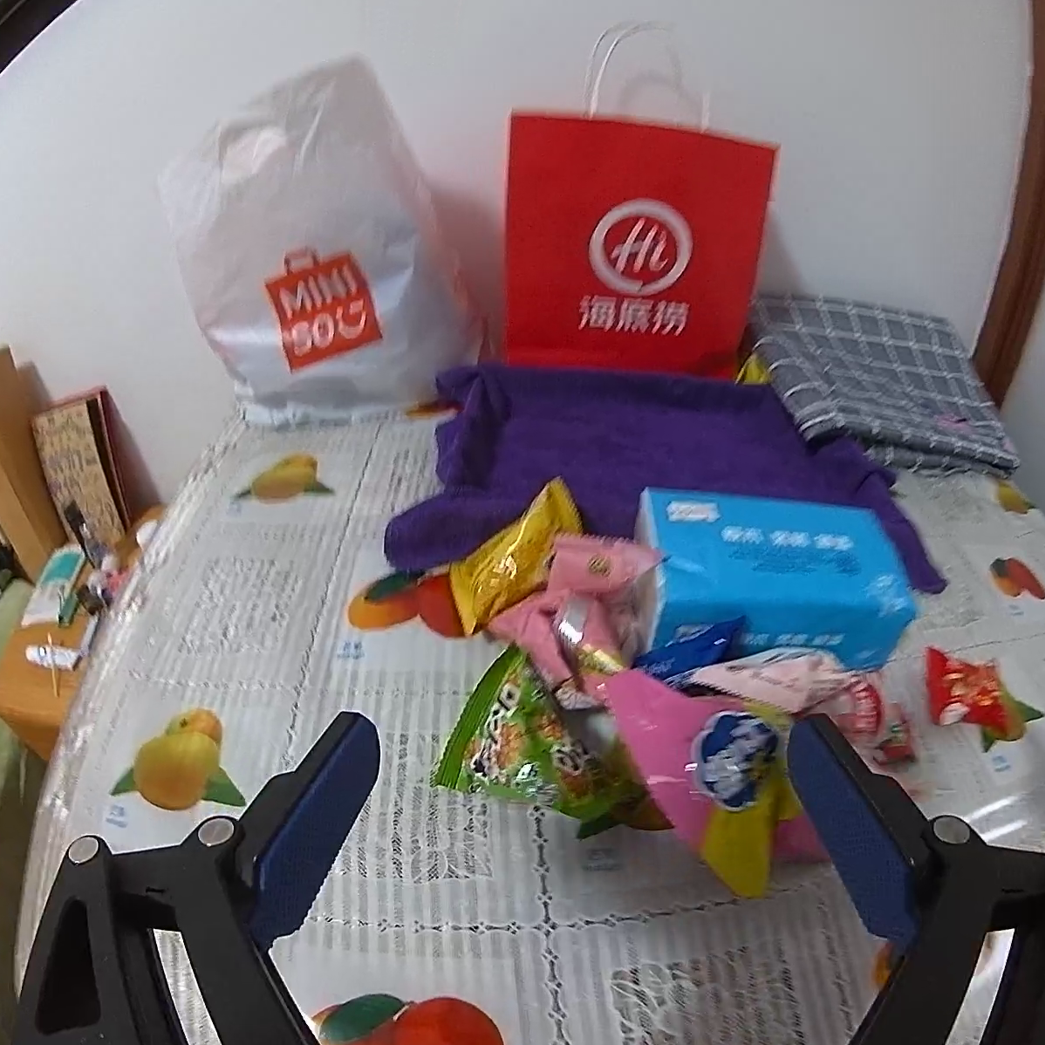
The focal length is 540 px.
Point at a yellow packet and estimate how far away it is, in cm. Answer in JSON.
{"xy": [508, 568], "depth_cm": 27.9}
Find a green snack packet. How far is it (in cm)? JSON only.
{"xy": [508, 746], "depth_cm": 19.9}
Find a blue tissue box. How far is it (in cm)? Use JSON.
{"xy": [814, 576], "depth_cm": 26.2}
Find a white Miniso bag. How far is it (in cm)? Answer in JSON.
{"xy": [320, 273], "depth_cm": 33.9}
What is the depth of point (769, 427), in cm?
47.3
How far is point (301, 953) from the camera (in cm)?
15.7
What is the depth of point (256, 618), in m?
0.28
